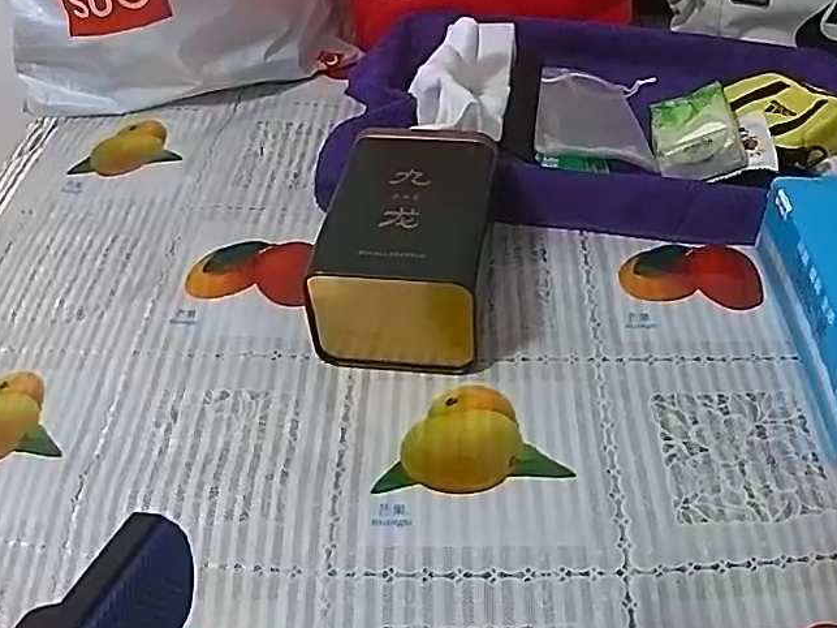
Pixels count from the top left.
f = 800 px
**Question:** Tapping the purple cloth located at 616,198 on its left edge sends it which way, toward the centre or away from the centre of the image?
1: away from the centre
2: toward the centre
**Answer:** 1

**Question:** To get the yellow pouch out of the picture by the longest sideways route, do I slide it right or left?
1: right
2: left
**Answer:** 2

